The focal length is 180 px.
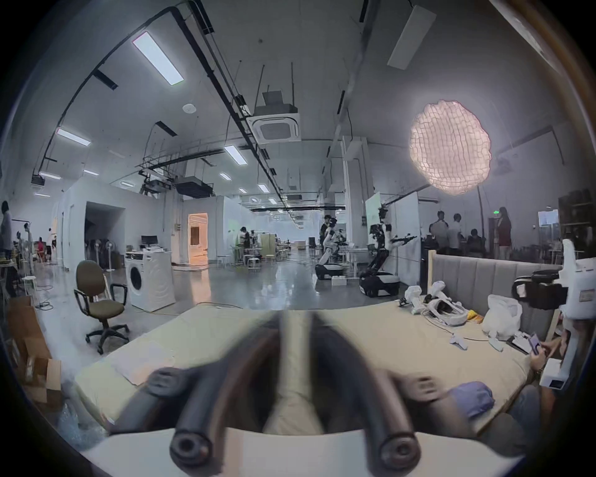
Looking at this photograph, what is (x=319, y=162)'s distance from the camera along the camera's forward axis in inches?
316.51

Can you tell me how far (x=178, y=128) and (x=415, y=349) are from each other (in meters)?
7.701

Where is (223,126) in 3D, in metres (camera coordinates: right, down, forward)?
(-2.622, -3.946, 5.019)

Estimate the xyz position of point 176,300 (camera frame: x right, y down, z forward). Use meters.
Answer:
(-2.076, 1.048, 2.420)

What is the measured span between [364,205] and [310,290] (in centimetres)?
423.0

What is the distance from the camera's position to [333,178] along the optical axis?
759.9 cm

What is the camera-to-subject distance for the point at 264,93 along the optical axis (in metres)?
3.758

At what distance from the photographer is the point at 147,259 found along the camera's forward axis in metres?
1.778

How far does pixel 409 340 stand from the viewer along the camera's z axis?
2.129ft

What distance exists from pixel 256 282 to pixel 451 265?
394.5cm

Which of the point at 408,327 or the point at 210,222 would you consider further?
the point at 210,222

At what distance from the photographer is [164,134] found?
15.209 ft

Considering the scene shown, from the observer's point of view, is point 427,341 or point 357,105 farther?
point 357,105

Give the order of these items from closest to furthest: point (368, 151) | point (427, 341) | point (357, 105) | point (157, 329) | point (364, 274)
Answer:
point (427, 341) < point (157, 329) < point (364, 274) < point (357, 105) < point (368, 151)

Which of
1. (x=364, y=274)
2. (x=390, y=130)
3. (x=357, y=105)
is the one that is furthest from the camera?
(x=390, y=130)

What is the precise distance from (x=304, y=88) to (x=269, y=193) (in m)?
5.025

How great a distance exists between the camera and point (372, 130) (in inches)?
221.39

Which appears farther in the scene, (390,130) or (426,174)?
(390,130)

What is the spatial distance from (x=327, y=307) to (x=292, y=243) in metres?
5.446

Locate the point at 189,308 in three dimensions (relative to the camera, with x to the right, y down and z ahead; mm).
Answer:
(-1641, 1039, 2182)

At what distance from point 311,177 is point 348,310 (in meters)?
8.309

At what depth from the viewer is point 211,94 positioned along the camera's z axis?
135.21 inches

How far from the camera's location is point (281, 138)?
3.442 metres
